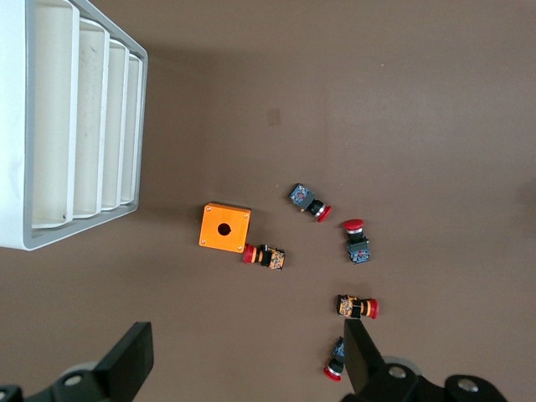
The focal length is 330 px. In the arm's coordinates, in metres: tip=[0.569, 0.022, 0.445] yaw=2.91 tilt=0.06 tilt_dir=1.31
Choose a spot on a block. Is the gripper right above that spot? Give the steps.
Block: pixel (226, 222)
Spot straight below the gripper: (265, 201)
Offset right in the image ≈ -0.066 m
Offset up in the image ≈ -0.026 m
Image right, in the arm's axes = (cos(yaw), sin(yaw)) = (cos(2.91), sin(2.91)) = (-0.973, 0.230)
Image up, in the arm's axes = (-sin(yaw), cos(yaw)) = (-0.230, -0.973)
Move = offset right × image right + offset up × image up = -0.066 × (-0.973, 0.230) + (-0.026) × (-0.230, -0.973) = (0.070, 0.010) m
New position = tip + move = (0.569, 0.022) + (0.070, 0.010) = (0.639, 0.032) m
Length of the move = √(0.070² + 0.010²) = 0.071 m
Lined up (within 0.02 m)? 0.071 ≥ 0.02, so no
